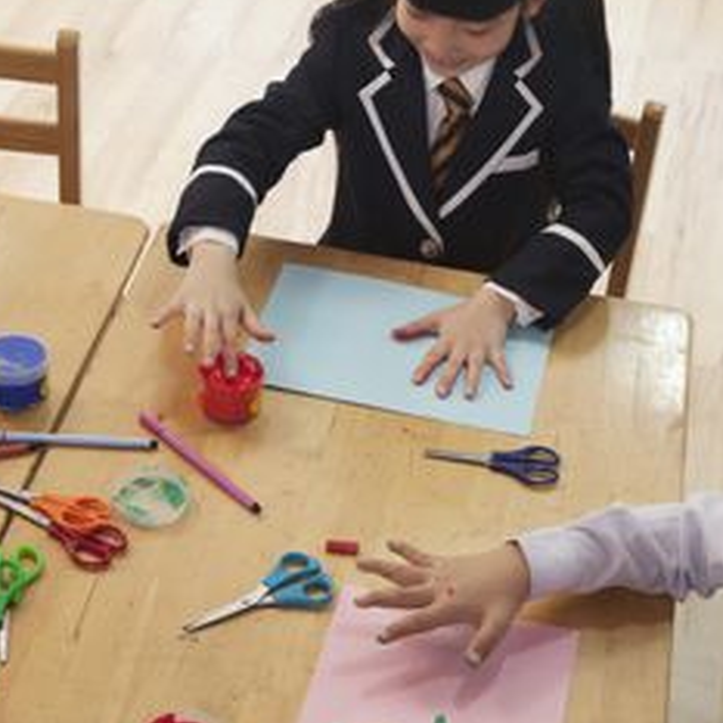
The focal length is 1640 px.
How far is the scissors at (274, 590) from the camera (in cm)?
132.7
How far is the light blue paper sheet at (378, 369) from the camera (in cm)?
157.1
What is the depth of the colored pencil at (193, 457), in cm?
142.5
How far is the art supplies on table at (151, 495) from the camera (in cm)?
138.8
